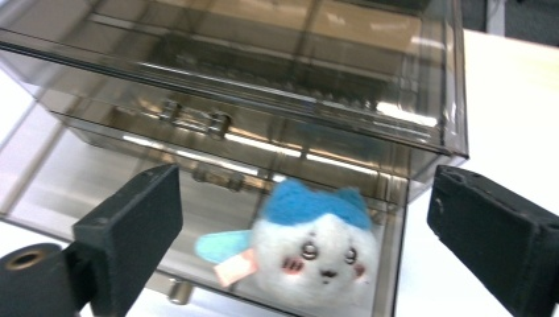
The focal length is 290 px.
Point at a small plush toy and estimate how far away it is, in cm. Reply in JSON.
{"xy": [307, 250], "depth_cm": 12.2}
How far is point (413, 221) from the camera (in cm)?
20.1
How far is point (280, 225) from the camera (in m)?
0.13
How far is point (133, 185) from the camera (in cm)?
7.5
